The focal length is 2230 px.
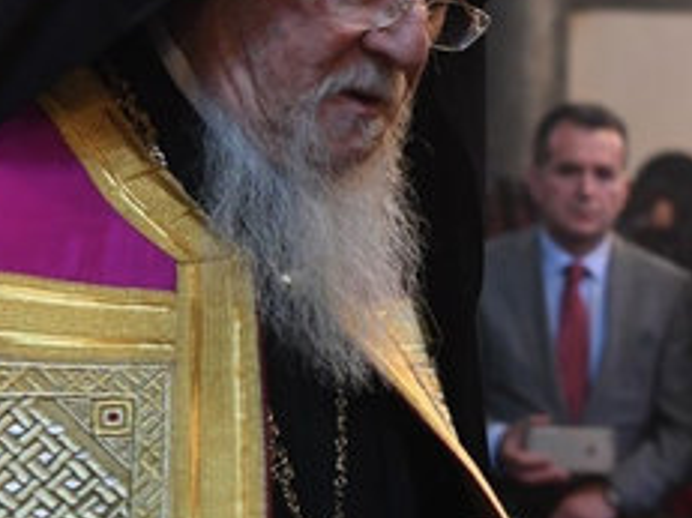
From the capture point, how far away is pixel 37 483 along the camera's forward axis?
2.23 metres

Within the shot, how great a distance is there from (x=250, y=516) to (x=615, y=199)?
4.51 metres

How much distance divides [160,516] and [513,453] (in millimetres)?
3561

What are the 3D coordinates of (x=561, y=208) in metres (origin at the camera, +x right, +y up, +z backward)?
(0.64, 0.15, -6.68)

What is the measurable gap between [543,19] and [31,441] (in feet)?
39.6

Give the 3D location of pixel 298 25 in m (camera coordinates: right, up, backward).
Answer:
(-0.05, 0.27, -2.59)

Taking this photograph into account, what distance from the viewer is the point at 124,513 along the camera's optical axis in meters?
2.25

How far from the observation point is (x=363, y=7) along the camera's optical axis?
2591 millimetres

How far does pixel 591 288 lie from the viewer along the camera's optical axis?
6723 mm

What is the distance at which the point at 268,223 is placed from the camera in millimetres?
2526

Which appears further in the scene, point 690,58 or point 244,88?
point 690,58

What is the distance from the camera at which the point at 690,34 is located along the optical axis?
1975cm

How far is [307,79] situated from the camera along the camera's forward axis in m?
2.59

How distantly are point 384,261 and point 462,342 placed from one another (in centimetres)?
26

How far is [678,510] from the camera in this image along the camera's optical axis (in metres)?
6.28

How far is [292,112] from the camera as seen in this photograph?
8.54ft

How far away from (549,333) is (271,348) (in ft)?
13.5

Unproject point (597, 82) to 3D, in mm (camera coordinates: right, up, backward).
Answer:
(2249, 1588, -19938)

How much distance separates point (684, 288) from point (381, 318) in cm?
413
